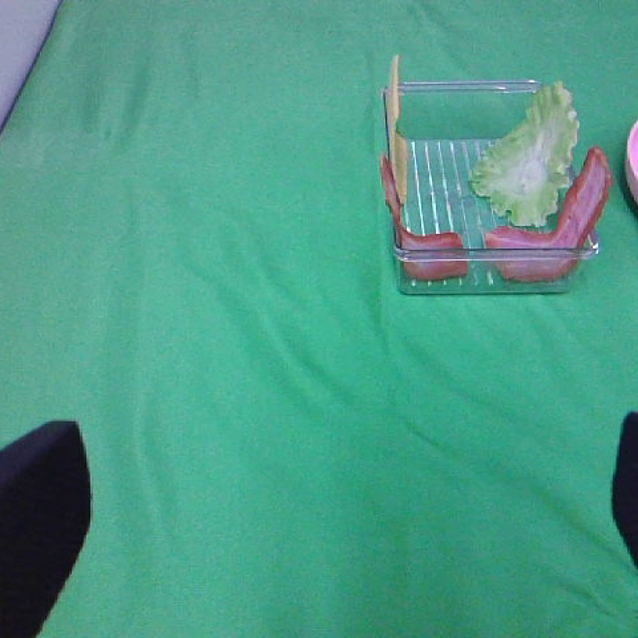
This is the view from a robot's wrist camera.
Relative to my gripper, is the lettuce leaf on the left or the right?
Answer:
right
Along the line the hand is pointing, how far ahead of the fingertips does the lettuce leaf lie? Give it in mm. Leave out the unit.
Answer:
420
